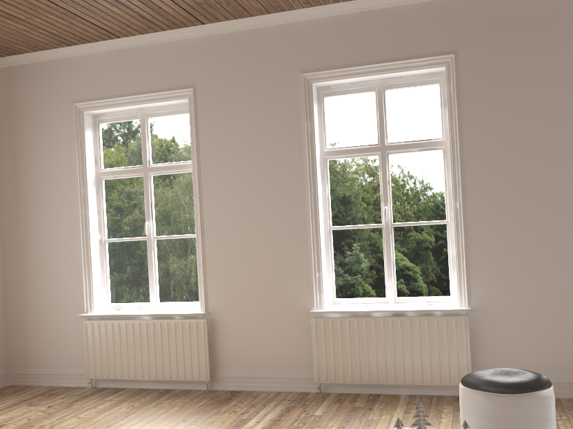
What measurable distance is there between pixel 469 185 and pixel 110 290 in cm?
338

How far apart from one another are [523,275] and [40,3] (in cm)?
408

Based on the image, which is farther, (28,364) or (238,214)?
(28,364)

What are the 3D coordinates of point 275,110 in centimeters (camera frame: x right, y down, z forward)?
(-9, -86, 507)

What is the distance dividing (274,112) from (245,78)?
1.29 ft

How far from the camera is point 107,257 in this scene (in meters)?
5.75

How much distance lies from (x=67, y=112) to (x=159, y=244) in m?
1.48

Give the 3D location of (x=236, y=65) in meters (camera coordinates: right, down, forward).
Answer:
(-0.42, -1.25, 5.18)

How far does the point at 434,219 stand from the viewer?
4.88m

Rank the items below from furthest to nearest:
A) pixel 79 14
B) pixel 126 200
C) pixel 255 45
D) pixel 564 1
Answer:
pixel 126 200
pixel 255 45
pixel 79 14
pixel 564 1

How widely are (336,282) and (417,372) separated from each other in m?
0.99

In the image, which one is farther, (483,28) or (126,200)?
(126,200)

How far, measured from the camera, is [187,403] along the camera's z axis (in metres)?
4.79

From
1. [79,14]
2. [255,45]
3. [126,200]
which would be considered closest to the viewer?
[79,14]

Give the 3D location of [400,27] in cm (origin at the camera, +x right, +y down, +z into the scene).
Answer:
(89, -145, 478)

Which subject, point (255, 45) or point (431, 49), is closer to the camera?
point (431, 49)

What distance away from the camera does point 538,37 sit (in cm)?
448

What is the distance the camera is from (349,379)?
478 centimetres

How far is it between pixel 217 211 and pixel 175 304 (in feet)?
3.24

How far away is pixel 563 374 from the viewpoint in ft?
14.4

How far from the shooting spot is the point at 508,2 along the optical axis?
454cm

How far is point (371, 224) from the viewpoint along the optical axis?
5033mm

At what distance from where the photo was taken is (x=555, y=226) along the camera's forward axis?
443 centimetres
